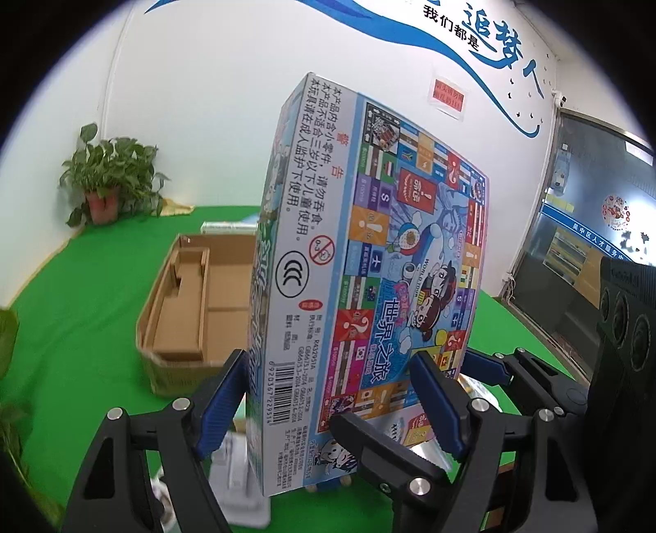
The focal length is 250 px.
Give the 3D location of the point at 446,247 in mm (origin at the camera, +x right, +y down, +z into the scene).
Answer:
(54, -16, 107)

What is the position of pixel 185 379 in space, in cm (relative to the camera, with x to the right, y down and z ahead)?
(-14.8, 9.9, 21.5)

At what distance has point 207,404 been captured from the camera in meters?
0.070

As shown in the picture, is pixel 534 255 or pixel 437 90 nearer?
pixel 437 90

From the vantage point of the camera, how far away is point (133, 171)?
584 millimetres

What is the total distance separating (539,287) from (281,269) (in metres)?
2.567

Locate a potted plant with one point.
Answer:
(110, 180)

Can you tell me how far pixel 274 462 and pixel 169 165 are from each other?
1036mm

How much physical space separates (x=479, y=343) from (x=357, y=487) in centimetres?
37.3

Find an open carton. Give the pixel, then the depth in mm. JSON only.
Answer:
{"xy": [197, 311], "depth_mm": 310}

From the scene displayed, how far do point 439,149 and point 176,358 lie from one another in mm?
288

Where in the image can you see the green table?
(82, 311)

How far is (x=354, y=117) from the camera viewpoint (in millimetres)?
73

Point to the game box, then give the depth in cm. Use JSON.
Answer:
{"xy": [369, 262], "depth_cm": 8.7}

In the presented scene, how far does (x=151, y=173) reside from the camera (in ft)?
2.251

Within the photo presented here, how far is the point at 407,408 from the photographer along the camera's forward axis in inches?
4.45

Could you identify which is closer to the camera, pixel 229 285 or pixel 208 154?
pixel 229 285

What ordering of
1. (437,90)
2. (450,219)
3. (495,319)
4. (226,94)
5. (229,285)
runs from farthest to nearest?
1. (437,90)
2. (226,94)
3. (495,319)
4. (229,285)
5. (450,219)

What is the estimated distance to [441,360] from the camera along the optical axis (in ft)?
0.384

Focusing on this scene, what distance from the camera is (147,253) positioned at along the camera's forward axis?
50.2cm

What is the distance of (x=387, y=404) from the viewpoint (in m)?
0.106
